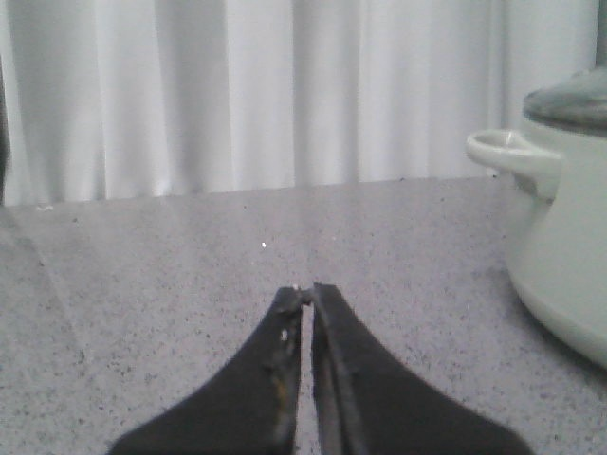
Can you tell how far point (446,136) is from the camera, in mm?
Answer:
652 millimetres
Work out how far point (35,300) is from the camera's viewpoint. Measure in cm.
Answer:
41.4 centimetres
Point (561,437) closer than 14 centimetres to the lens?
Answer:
No
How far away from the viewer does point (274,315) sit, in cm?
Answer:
9.6 centimetres
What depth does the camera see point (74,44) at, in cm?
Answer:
66.4 centimetres
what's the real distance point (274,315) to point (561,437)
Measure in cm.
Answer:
20.7 centimetres
